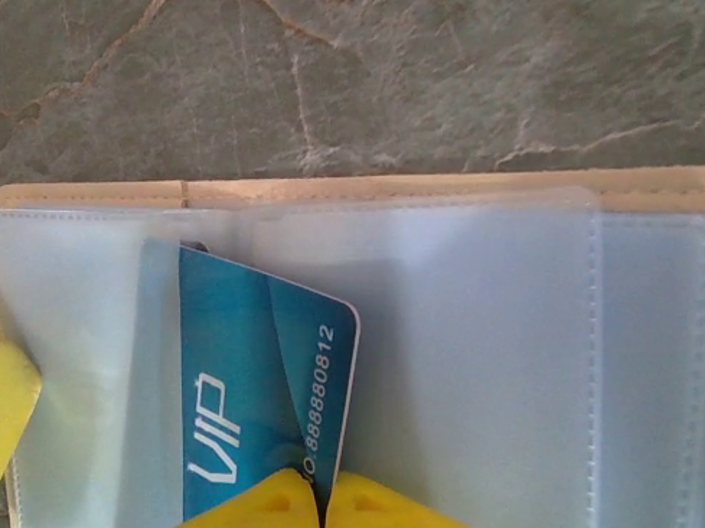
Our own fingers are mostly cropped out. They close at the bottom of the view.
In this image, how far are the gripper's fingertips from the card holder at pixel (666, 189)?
6.9 cm.
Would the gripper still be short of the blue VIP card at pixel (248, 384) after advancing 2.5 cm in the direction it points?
No.
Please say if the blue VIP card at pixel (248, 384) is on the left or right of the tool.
Left.
